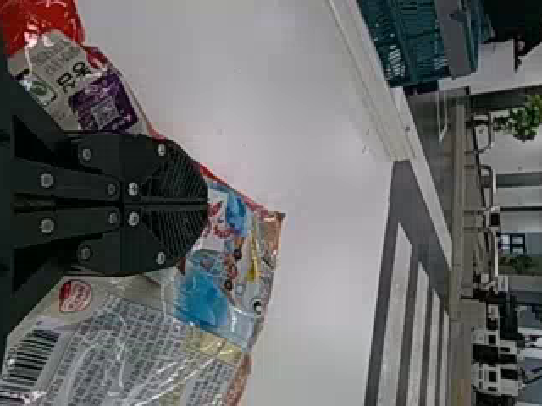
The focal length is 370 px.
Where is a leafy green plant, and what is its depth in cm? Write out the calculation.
Position in the image: (525, 117)
Edge pixels: (511, 132), (532, 96)
Size in the image = √((532 − 511)² + (132 − 96)²) = 42 px
Actual size ≈ 85.2 cm
Depth = focal length × actual size ÷ size in the image = 370 × 85.2 ÷ 42 = 750.6 cm
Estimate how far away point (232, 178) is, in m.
0.29
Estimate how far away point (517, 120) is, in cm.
796.7
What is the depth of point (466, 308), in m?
6.24
